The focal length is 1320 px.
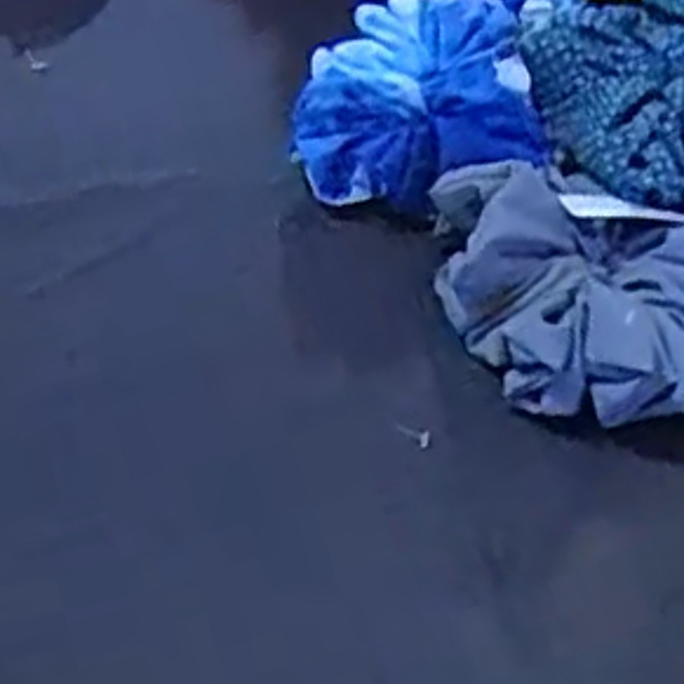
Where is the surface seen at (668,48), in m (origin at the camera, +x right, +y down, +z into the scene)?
(0.134, -0.121, 0.552)

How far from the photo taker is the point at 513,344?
0.482m

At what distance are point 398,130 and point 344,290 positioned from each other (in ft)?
0.266

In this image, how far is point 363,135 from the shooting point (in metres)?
0.568

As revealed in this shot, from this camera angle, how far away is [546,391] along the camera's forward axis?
487 mm

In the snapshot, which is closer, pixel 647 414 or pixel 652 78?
pixel 647 414

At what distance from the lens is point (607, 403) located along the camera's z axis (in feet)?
1.577

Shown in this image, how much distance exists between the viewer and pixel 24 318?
0.511 meters

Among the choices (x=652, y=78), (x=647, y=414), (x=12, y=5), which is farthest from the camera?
(x=12, y=5)

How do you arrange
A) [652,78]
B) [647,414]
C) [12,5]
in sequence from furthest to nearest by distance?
1. [12,5]
2. [652,78]
3. [647,414]

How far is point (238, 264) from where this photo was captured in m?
0.544

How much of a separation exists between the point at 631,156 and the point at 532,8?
0.115 metres

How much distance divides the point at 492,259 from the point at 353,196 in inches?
3.55

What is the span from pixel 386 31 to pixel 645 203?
0.150m

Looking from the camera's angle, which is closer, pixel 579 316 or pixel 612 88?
pixel 579 316

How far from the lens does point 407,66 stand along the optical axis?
58.8 centimetres

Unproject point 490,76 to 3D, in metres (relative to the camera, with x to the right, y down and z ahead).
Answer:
(0.064, -0.116, 0.579)

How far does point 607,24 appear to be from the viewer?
0.572 m

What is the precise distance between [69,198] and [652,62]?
0.250 m

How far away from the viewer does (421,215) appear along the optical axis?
55.9cm

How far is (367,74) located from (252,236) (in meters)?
0.093

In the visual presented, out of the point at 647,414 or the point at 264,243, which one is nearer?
the point at 647,414

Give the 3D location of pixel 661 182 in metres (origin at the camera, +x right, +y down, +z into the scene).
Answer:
(0.123, -0.062, 0.523)
